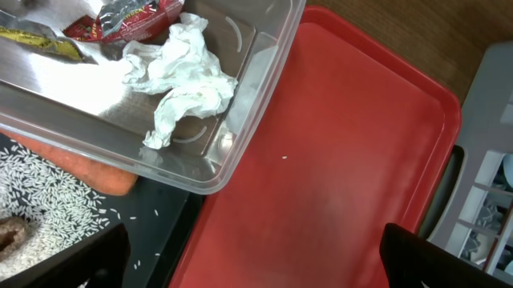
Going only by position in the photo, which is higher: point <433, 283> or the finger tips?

The finger tips

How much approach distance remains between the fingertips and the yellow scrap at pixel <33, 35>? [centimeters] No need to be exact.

14 cm

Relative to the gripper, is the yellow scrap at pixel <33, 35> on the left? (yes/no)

Yes

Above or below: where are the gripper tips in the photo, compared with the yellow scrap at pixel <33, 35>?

Below

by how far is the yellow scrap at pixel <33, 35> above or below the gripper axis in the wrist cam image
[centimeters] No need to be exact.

Up 6 cm

